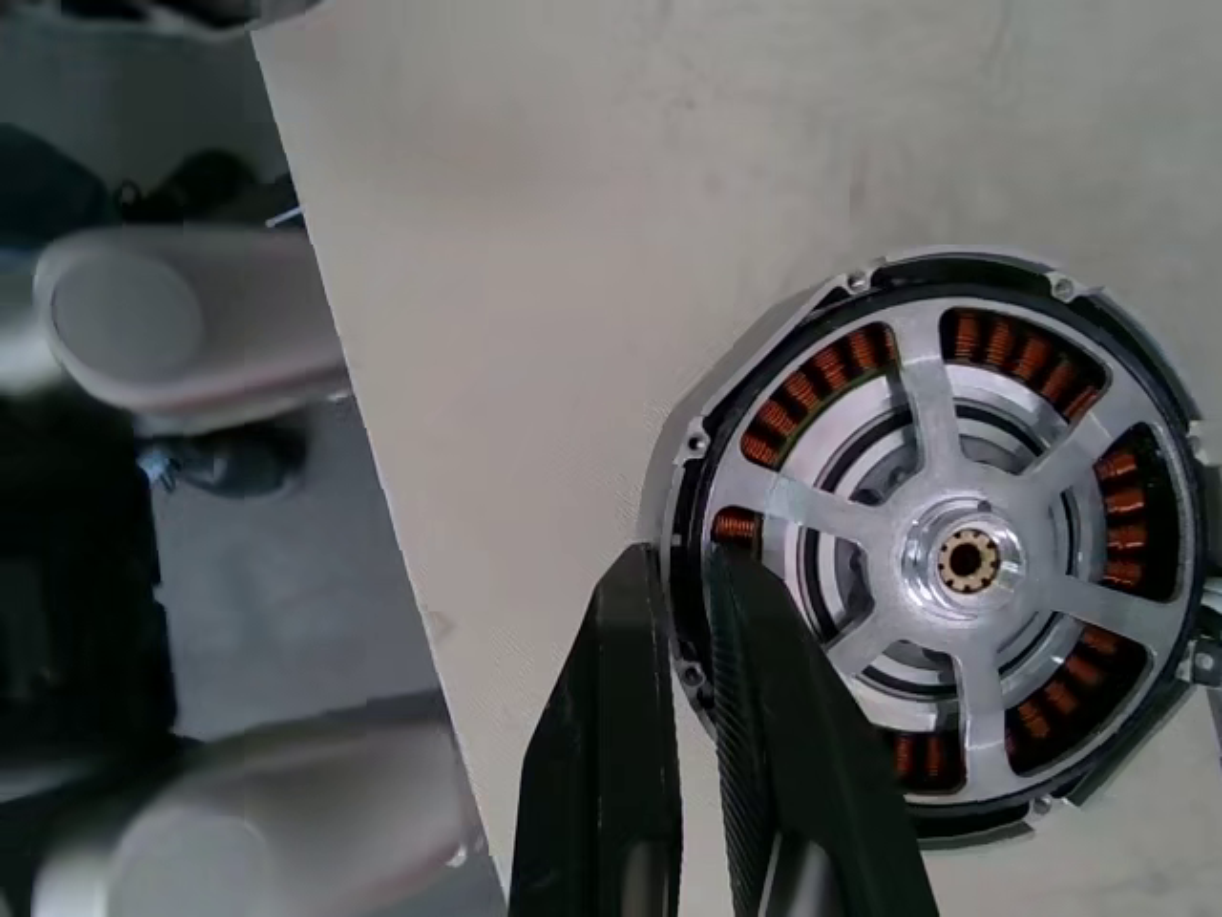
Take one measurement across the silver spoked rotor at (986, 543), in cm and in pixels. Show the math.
Physical span ≈ 6.0 cm
Endpoints: (814, 341), (1130, 712)
Apparent span = sqrt((1130 - 814)^2 + (712 - 341)^2) = 487 px
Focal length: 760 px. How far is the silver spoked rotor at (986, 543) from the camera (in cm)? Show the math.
Depth = focal length * physical span / apparent span = 760 * 6.0 / 487 = 9.4 cm
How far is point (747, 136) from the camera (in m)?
0.158
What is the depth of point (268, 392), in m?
0.380
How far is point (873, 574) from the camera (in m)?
0.093
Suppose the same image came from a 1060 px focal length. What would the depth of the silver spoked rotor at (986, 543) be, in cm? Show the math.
Depth = focal length * physical span / apparent span = 1060 * 6.0 / 487 = 13.1 cm
